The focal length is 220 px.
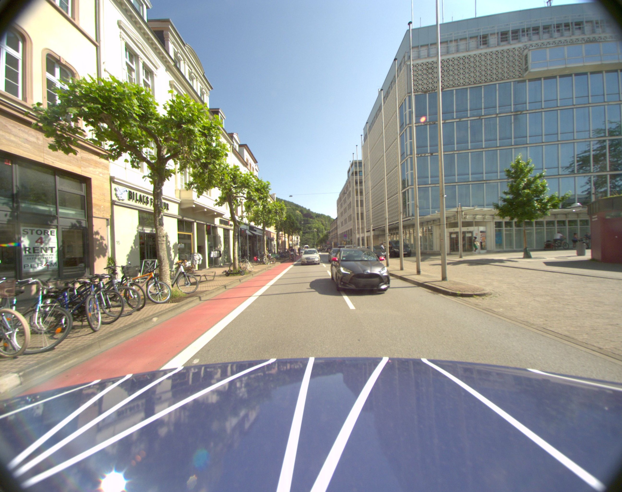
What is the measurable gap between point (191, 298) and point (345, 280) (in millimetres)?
5423

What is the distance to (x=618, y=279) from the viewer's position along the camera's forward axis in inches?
316

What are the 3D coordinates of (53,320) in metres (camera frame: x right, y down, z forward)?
(-4.09, 1.14, 3.45)

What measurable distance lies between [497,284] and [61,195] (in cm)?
1692

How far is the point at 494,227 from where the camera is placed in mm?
22624

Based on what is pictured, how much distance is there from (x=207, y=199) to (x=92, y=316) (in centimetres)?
1502

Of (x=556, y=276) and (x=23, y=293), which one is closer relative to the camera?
(x=23, y=293)

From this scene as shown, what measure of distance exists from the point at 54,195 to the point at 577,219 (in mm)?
43084

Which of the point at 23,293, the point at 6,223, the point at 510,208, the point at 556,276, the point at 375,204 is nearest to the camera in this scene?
the point at 23,293

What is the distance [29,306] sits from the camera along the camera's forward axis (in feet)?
10.5

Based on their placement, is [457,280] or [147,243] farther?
[147,243]

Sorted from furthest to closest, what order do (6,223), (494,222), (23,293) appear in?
(494,222) > (6,223) > (23,293)

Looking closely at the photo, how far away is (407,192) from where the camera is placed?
3039 cm

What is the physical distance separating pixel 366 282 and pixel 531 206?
1390 centimetres

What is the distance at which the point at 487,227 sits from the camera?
22.9 m

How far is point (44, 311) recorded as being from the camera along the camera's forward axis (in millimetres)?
3570

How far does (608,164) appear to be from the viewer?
26721 mm

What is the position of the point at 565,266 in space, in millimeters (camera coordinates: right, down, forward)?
(13050, 946, 11257)

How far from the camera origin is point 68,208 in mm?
9087

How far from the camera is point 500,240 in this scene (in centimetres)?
2293

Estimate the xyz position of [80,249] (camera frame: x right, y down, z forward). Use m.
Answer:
(-9.66, 0.07, 9.10)

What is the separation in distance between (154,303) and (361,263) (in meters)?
7.07
